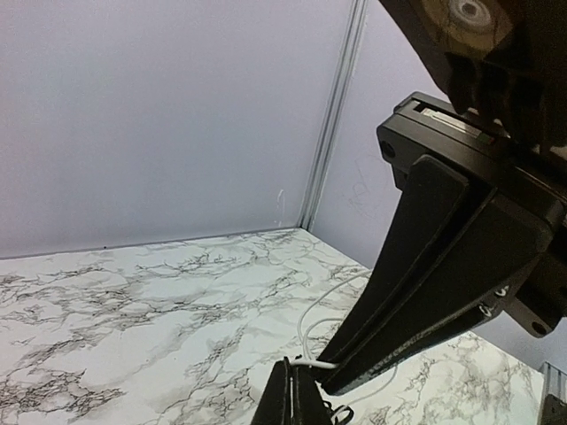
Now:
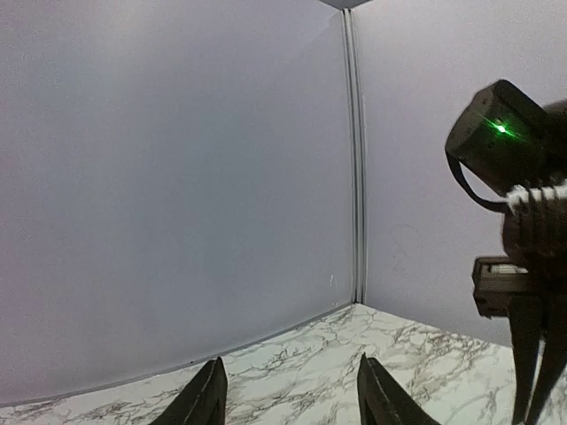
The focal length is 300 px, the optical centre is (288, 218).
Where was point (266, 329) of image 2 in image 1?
[194, 229]
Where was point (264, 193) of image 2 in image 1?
[227, 76]
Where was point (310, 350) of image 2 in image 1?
[234, 261]
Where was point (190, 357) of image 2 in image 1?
[105, 242]
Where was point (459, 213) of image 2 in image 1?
hidden
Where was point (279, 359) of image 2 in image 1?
[197, 263]
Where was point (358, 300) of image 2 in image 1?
[303, 226]
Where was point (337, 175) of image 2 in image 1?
[314, 85]
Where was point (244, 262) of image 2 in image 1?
[185, 145]
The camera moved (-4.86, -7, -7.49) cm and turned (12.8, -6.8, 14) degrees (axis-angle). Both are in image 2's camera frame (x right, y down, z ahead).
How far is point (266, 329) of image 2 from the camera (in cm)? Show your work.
Same point in image 1: (194, 229)
Lens distortion: too large to triangulate
Depth by eye ≈ 71.2 cm
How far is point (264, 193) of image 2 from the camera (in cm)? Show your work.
Same point in image 1: (227, 76)
Lens distortion: too large to triangulate
Depth by eye ≈ 68.3 cm
